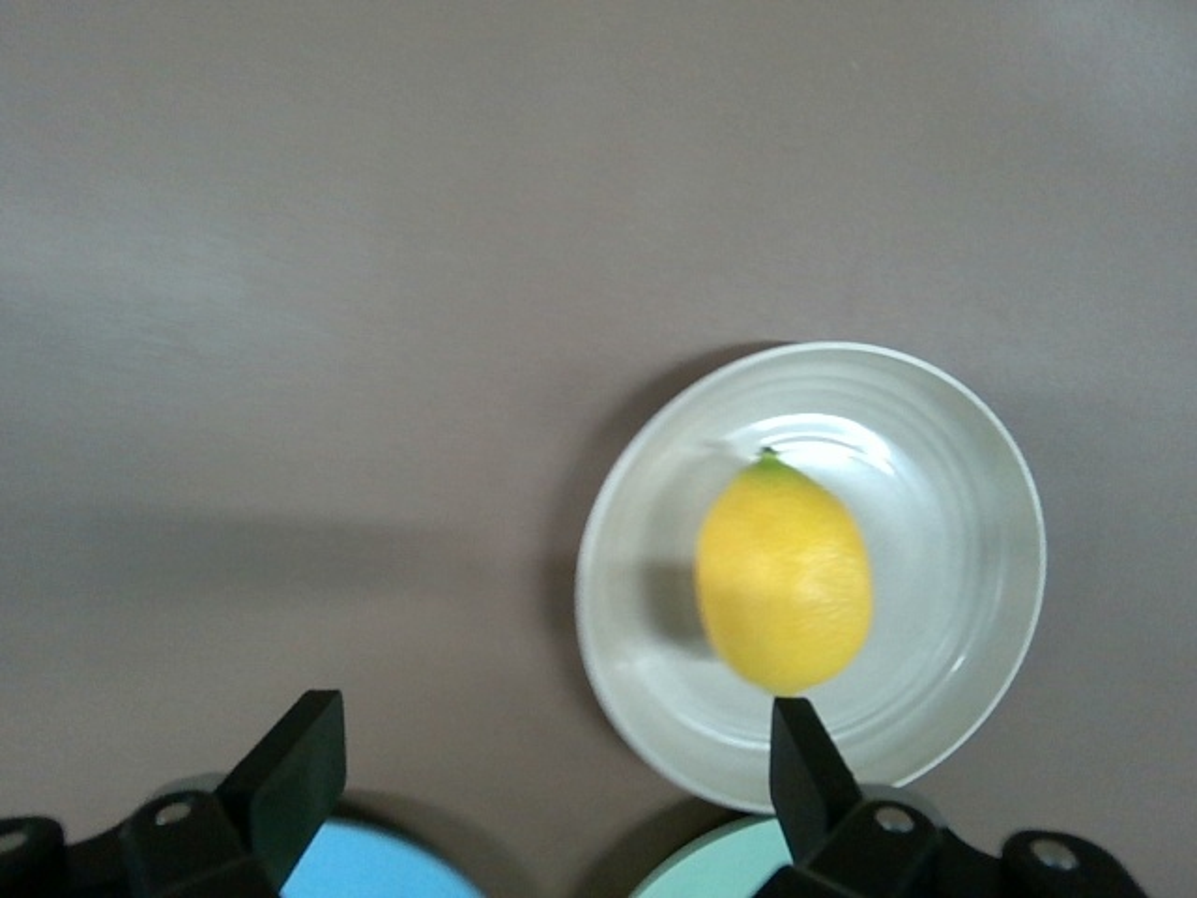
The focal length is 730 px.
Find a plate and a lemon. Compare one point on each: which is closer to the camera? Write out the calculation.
Plate: pixel (924, 466), depth ≈ 29.8 cm
Lemon: pixel (782, 588), depth ≈ 24.3 cm
Depths: 24.3 < 29.8
Closer to the camera: lemon
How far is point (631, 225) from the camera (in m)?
0.283
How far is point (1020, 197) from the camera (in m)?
0.302
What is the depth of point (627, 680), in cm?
29.1
